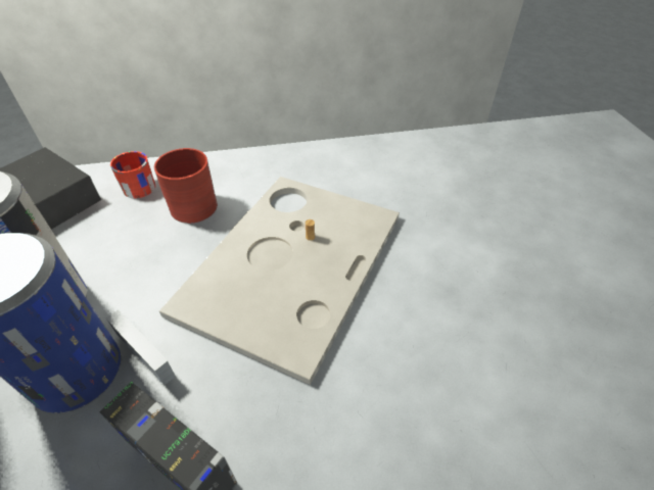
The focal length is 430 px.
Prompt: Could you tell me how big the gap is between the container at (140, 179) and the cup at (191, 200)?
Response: 31 millimeters

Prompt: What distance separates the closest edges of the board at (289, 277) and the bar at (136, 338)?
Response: 24 millimeters

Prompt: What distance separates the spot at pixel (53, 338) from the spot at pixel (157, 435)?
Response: 86 millimeters

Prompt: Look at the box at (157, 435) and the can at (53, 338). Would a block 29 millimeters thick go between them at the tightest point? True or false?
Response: true

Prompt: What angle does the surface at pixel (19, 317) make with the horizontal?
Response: 90 degrees

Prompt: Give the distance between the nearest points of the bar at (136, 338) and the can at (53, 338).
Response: 5 millimeters

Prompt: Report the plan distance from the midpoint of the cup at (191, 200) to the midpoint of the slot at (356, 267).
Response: 193 millimeters

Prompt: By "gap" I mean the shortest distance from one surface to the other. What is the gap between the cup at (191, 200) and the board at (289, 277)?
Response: 37 millimeters

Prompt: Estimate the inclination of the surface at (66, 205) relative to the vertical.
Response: 0 degrees

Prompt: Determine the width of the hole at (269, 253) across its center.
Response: 43 millimeters

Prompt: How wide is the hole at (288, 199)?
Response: 41 millimeters

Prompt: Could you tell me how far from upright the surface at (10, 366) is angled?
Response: 0 degrees

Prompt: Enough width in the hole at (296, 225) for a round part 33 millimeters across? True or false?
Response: false

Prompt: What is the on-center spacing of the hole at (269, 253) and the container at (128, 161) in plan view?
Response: 190 millimeters

